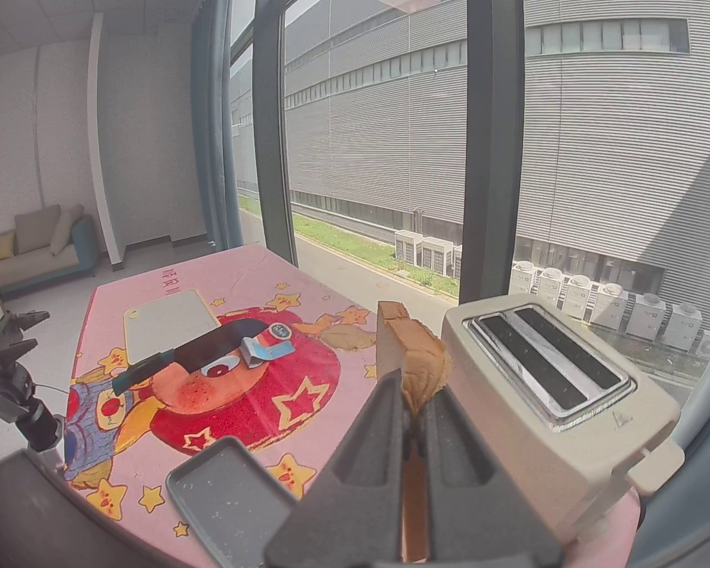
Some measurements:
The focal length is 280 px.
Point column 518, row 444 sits 16.6cm from the camera.
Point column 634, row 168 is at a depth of 34.6cm.
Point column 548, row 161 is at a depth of 48.2cm.
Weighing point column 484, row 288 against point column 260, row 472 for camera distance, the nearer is point column 260, row 472.
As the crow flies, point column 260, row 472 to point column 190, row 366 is 23.0cm.
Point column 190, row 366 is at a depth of 44.9cm.
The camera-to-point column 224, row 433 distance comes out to 35.5cm.
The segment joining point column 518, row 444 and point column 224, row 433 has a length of 34.9cm.
